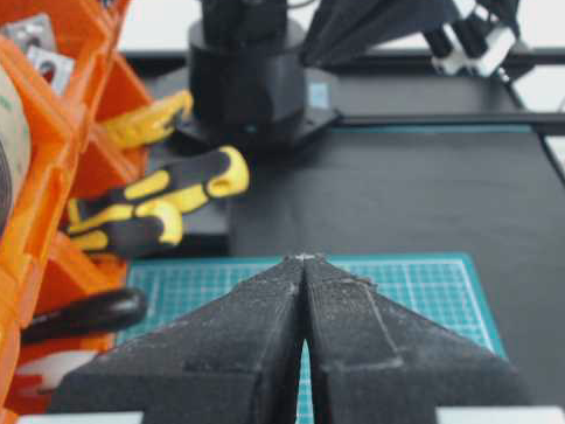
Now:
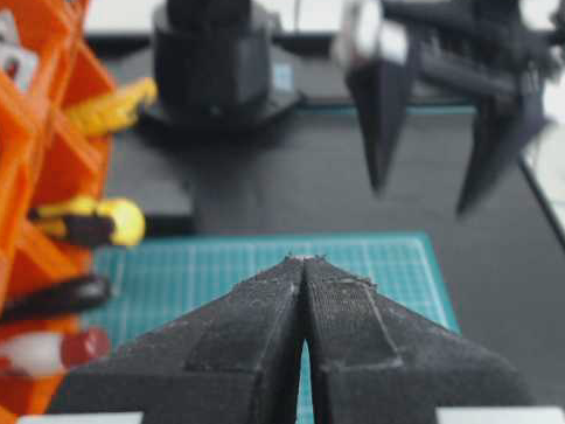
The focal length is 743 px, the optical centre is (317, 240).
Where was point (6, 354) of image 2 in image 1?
[38, 373]
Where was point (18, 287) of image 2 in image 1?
[51, 302]
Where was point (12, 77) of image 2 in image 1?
[47, 80]
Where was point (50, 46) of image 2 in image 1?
[87, 52]
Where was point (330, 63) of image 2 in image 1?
[367, 82]
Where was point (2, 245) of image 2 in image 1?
[35, 253]
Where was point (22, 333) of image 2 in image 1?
[57, 352]
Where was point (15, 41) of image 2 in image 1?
[52, 47]
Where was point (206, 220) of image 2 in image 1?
[242, 239]
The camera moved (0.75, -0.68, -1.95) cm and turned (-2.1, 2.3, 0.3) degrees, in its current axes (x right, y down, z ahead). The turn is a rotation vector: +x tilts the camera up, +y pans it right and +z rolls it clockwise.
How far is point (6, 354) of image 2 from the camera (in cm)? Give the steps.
Match in image 1: (38, 373)
Lens distortion: small
Corrected for the turn = (38, 373) rotated by (2.1, -2.3, -0.3) degrees = (6, 349)
Parallax in y = 349 - 354 = -5 px, too small to triangulate
Estimated depth ≈ 32.1 cm
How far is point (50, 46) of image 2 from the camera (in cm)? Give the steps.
Match in image 1: (87, 52)
Lens distortion: small
Corrected for the turn = (87, 52) rotated by (2.1, -2.3, -0.3) degrees = (50, 21)
Parallax in y = 21 - 46 = -25 px
Pixels from centre = 21 - 240 = -219 px
Depth = (focal length × move down - pixels from centre × move ahead) / parallax = (743 × (-0.68) - (-219) × (-1.95)) / (-25) = (-505.24 - 427.05) / (-25) = -932.29 / (-25) = 37.3 cm
